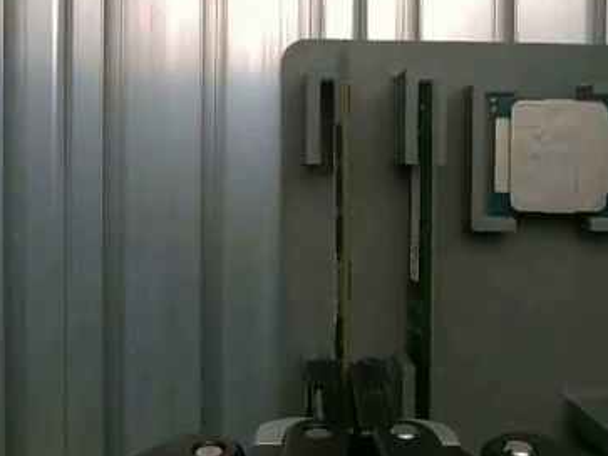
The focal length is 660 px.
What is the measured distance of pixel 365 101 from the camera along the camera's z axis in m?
0.260

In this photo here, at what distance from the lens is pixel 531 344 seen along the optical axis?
27.0 cm

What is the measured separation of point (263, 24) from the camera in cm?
26.3

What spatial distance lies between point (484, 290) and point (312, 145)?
3.59 inches

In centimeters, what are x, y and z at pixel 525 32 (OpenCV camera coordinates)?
(9.1, -8.1, 26.5)

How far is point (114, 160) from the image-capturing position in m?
0.266

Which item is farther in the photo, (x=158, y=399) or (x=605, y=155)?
(x=158, y=399)

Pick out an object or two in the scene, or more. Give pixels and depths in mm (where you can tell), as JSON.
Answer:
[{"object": "ram", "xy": [344, 202]}, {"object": "processor", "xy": [556, 155], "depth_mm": 250}, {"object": "grey holder", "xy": [515, 317], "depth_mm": 269}]

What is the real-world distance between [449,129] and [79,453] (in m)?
0.199

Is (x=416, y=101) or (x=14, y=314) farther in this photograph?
(x=14, y=314)

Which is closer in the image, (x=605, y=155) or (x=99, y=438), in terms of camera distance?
(x=605, y=155)

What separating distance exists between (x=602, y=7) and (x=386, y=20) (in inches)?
3.63

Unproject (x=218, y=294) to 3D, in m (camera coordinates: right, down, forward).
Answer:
(-0.034, 0.026, 0.271)

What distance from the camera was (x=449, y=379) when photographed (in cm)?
27.0

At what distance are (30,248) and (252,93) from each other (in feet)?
0.358

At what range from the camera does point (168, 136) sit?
0.871 feet

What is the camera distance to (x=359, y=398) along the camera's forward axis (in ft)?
0.428

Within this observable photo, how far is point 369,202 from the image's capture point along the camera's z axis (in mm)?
263
